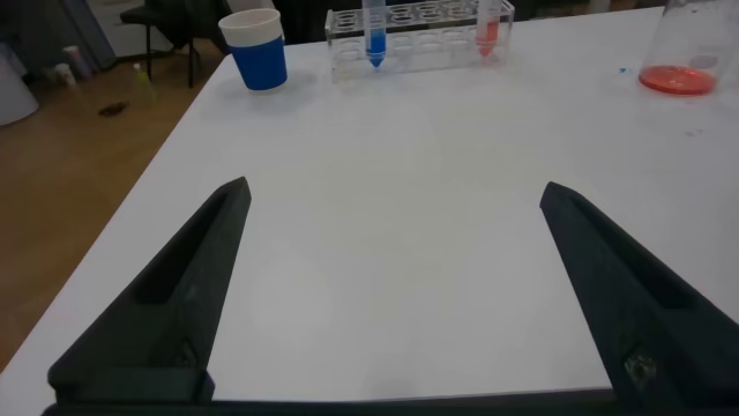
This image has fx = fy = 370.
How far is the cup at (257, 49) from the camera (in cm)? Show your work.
Real size: about 6.3 cm
Endpoints: (233, 53), (283, 46)
Apparent size = sqrt((283 - 233)^2 + (53 - 46)^2) = 50 px
Depth = focal length * real size / apparent size = 370 * 6.3 / 50 = 46.6 cm
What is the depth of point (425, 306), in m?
0.25
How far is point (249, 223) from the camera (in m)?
0.32
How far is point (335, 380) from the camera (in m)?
0.22
